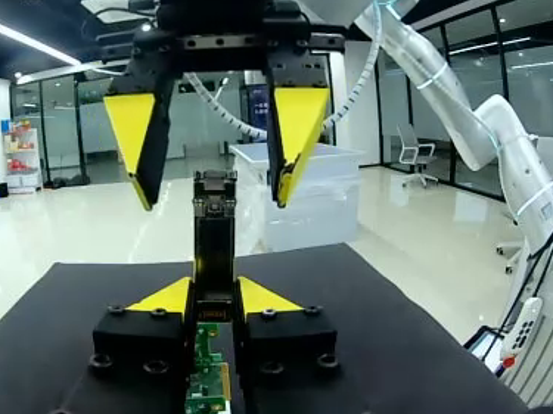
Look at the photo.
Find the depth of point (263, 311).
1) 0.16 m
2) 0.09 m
2) 0.09 m

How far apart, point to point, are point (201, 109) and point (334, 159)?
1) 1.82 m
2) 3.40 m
2) 3.40 m

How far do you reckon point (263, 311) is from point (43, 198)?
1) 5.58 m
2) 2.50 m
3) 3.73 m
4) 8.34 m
1) 5.58 m

